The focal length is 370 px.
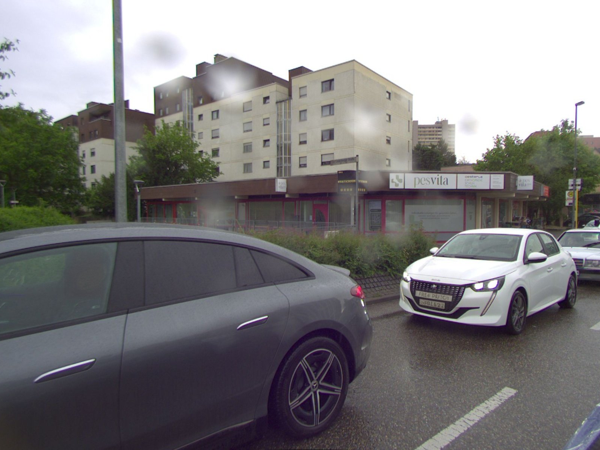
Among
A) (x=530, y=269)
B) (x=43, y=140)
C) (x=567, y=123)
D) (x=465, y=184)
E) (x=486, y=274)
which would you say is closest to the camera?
(x=486, y=274)

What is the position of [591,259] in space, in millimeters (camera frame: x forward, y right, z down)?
(8938, 7154, 817)

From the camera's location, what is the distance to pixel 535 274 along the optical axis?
5.46 m

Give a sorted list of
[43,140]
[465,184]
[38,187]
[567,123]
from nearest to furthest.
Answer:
[465,184] → [43,140] → [38,187] → [567,123]

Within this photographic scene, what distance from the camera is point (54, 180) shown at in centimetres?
4589

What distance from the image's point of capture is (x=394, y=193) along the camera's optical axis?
70.1 feet

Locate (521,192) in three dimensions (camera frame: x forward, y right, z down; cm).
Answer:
(2638, 1593, -222)

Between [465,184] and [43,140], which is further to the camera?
[43,140]

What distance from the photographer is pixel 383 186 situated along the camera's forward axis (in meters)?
20.1

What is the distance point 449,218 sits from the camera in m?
21.7

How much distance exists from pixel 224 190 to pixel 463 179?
17.0 meters

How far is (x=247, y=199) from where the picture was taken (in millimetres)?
28796

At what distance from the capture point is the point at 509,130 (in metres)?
43.8

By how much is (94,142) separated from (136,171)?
29.6 m

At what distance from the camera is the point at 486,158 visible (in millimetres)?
46619

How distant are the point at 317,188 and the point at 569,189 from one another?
2240cm

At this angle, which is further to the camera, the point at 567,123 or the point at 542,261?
the point at 567,123

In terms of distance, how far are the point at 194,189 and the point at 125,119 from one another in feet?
85.5

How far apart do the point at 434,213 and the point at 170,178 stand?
29.4m

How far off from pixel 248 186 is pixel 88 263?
82.2ft

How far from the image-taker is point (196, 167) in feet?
138

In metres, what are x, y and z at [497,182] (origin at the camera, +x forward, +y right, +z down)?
(20.49, 11.05, -2.26)

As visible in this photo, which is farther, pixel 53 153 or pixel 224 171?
pixel 224 171
